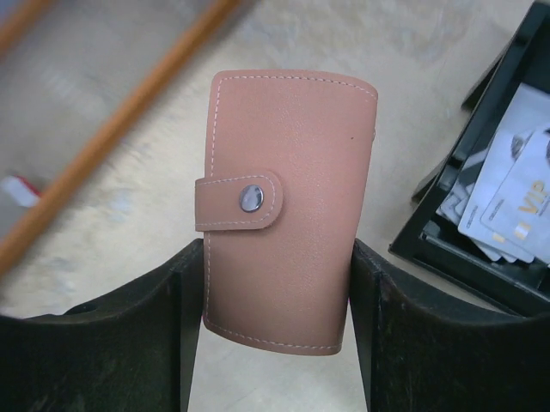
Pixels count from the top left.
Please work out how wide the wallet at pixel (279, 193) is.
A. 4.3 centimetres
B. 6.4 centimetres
B
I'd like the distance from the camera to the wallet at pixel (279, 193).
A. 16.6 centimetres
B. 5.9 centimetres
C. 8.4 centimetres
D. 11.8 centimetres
D
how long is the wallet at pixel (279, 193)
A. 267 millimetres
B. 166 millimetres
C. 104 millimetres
C
